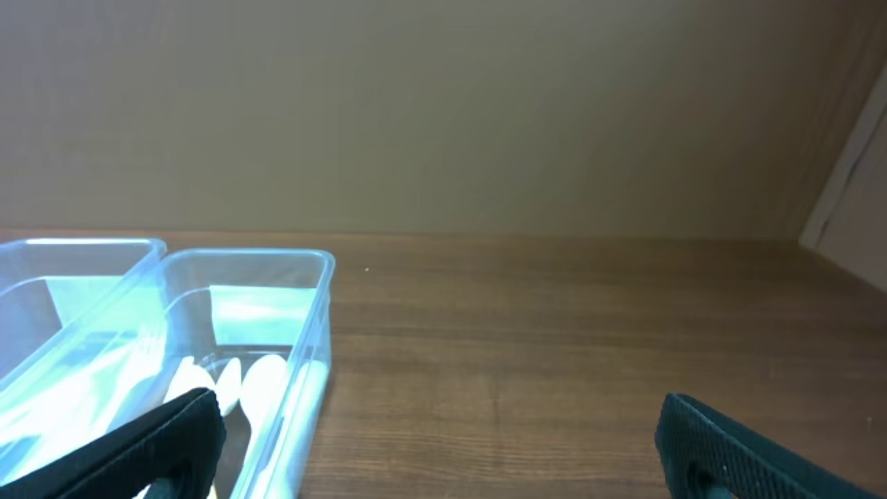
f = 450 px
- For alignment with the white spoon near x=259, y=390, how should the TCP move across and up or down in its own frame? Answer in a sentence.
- It's 5.4 inches to the left and 6.5 inches down in the gripper's frame.
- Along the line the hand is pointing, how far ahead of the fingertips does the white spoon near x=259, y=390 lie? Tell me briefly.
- 7.4 inches forward.
